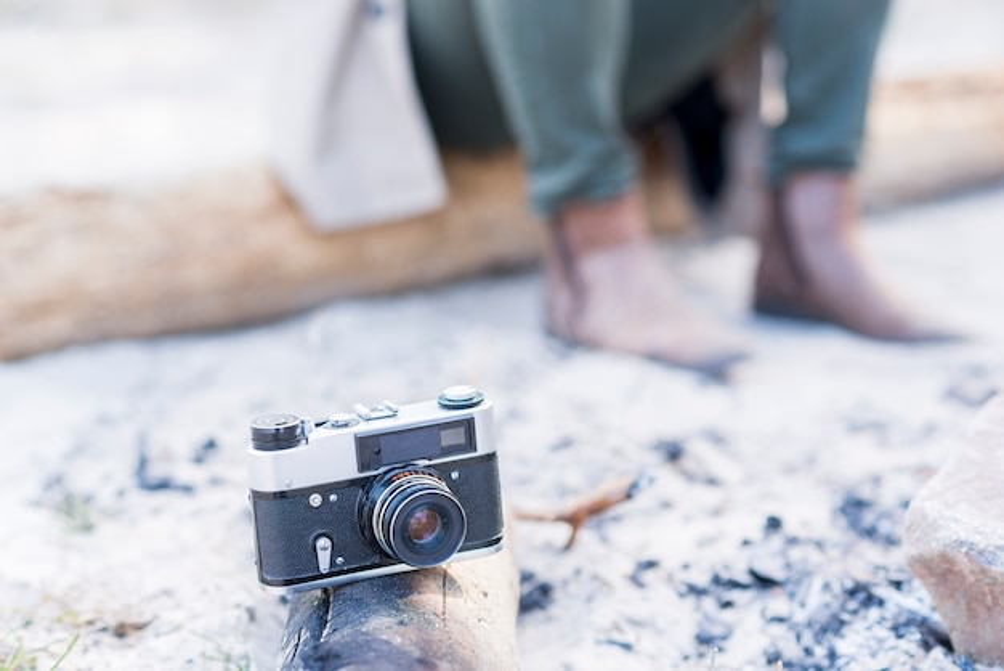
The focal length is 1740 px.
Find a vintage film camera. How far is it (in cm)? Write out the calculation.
Position in the image: (372, 492)
Edge pixels: (254, 517), (497, 463)
Apparent size = sqrt((497 - 254)^2 + (517 - 463)^2) = 249 px
Physical size: about 13.7 cm
Distance from the camera = focal length * physical size / apparent size = 1740 * 13.7 / 249 = 95.7 cm
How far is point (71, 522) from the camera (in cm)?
118.3
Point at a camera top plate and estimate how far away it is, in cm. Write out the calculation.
Position in the image: (344, 435)
Edge pixels: (251, 471), (491, 410)
Apparent size = sqrt((491 - 251)^2 + (471 - 410)^2) = 248 px
Physical size: about 13.5 cm
Distance from the camera = focal length * physical size / apparent size = 1740 * 13.5 / 248 = 94.7 cm
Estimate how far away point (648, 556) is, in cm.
114.2
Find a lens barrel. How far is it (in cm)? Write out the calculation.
Position in the image: (414, 517)
Edge pixels: (372, 483), (456, 551)
Apparent size = sqrt((456 - 372)^2 + (551 - 483)^2) = 108 px
Physical size: about 5.8 cm
Distance from the camera = focal length * physical size / apparent size = 1740 * 5.8 / 108 = 93.4 cm
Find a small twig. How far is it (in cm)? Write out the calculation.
Position in the image: (591, 504)
Edge pixels: (522, 519), (650, 479)
Apparent size = sqrt((650 - 522)^2 + (519 - 479)^2) = 134 px
Physical size: about 9.1 cm
Distance from the camera = focal length * physical size / apparent size = 1740 * 9.1 / 134 = 118.2 cm
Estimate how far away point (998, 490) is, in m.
0.998
